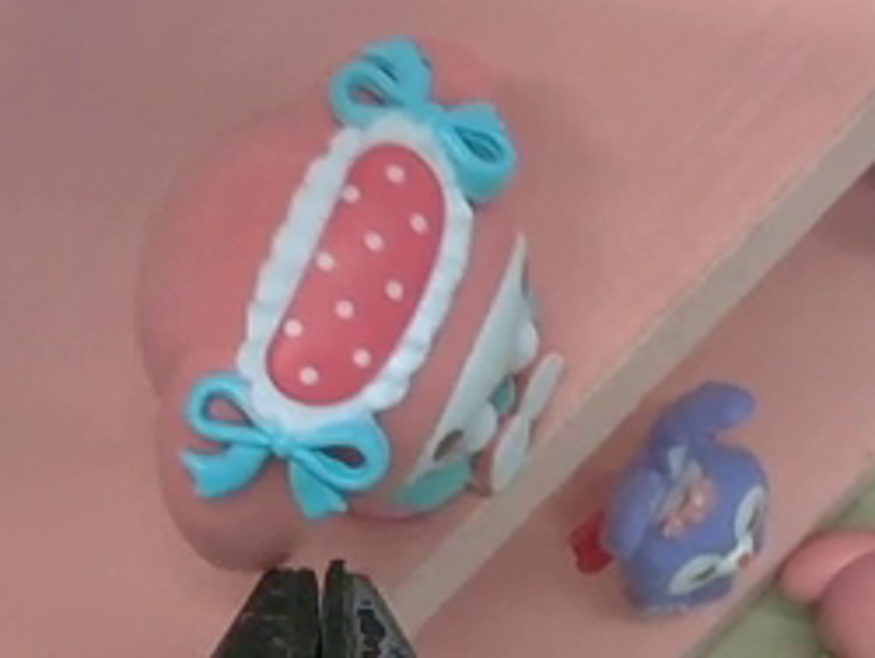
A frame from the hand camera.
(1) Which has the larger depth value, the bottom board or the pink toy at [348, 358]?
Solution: The bottom board.
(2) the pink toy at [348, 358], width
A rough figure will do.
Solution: 4 centimeters.
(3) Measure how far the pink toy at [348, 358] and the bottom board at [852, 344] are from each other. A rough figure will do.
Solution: 23 centimeters.
